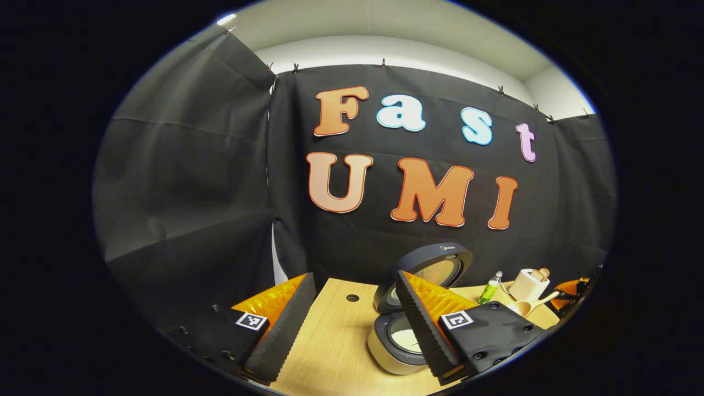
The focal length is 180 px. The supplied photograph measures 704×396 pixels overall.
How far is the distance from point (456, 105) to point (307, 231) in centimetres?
115.1

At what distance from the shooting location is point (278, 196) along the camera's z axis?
36.31 inches

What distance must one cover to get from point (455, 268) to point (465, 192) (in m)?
0.506

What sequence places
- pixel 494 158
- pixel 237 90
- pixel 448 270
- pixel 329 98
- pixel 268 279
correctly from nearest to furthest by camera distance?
pixel 448 270, pixel 237 90, pixel 494 158, pixel 329 98, pixel 268 279

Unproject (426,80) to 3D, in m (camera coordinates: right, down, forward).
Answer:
(0.401, -0.740, 0.676)

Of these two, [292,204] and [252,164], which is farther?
[292,204]

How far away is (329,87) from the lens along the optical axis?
0.779 m

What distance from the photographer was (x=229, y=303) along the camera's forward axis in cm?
50.5

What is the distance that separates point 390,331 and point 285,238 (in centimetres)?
83.2

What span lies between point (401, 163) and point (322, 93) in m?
0.613

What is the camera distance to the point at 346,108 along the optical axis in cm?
77.5

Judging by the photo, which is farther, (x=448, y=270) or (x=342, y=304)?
(x=342, y=304)

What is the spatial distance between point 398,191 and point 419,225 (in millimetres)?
208

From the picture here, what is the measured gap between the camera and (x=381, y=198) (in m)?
0.796

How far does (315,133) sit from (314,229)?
579 mm

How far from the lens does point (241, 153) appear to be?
0.667 metres

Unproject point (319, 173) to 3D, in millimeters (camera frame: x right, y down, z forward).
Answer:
(-166, -155, 859)

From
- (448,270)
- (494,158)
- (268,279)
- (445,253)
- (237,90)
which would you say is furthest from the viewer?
(268,279)

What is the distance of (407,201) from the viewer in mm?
767

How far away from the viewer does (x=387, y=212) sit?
799mm

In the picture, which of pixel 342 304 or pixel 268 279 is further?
pixel 268 279

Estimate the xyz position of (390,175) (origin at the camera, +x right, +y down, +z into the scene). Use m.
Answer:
(0.172, -0.128, 0.771)

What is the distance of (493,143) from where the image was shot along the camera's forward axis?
643 mm
